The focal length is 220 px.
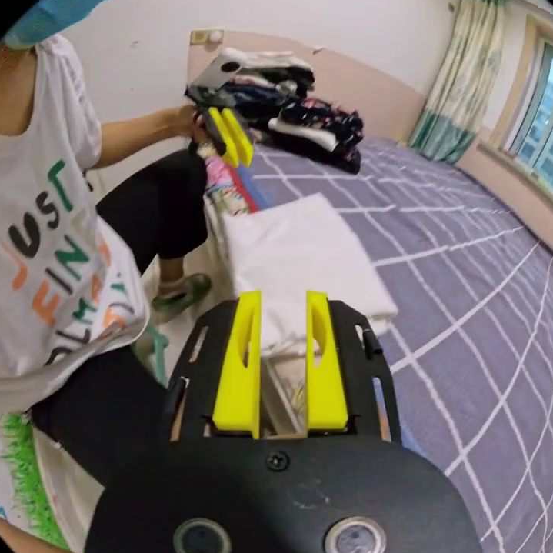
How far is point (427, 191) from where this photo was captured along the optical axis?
1.029 meters

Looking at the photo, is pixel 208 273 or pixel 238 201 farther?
pixel 208 273

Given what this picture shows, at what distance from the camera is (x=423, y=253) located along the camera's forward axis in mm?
604

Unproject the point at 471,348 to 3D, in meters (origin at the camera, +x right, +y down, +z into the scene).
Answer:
(0.495, 0.173, 0.385)

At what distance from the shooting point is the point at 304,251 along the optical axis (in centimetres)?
48.5

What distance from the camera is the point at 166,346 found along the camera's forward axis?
944 mm

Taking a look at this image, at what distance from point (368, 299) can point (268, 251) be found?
239 millimetres

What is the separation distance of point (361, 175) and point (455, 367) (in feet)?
2.973

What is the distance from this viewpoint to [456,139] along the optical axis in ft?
5.401

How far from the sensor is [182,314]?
1081 millimetres

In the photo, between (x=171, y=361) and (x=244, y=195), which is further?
(x=171, y=361)

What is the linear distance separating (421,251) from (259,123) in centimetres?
96.8

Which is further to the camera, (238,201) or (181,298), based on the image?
(181,298)

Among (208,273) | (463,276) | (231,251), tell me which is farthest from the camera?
(208,273)

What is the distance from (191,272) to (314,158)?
93.0 cm

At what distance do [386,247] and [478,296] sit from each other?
0.379m

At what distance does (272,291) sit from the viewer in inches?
16.07

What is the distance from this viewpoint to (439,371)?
34.3 cm

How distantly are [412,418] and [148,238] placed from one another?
0.802 m

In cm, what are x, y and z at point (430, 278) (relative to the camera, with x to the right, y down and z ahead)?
(44.9, -0.1, 53.1)

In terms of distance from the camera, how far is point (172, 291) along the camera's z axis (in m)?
0.944

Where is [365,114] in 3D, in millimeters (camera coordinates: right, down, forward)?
(886, -1720, 1780)

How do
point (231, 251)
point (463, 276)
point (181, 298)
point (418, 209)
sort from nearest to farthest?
1. point (231, 251)
2. point (463, 276)
3. point (418, 209)
4. point (181, 298)
